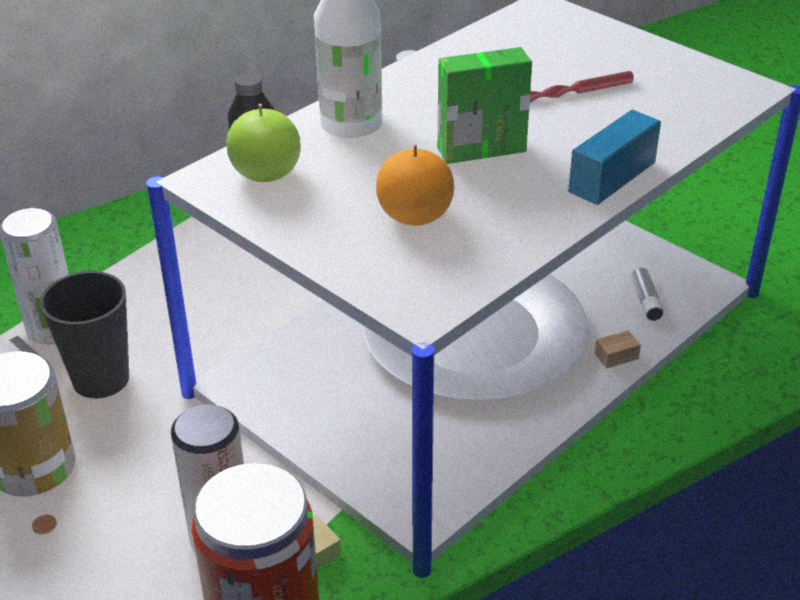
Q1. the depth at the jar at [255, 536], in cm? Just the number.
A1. 85.4

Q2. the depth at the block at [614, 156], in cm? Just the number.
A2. 97.7

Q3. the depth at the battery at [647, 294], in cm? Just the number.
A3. 124.0

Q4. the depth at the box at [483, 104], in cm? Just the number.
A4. 101.5

